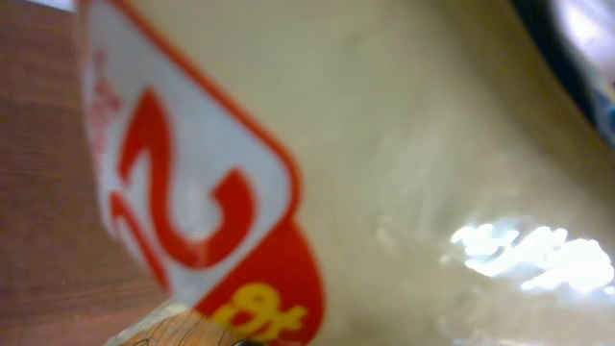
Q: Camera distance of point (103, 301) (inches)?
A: 15.7 inches.
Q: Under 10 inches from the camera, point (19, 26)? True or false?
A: False.
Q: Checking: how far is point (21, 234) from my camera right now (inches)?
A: 14.8 inches.
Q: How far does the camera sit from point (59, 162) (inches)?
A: 16.1 inches.
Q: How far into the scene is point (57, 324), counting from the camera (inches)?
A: 14.7 inches.
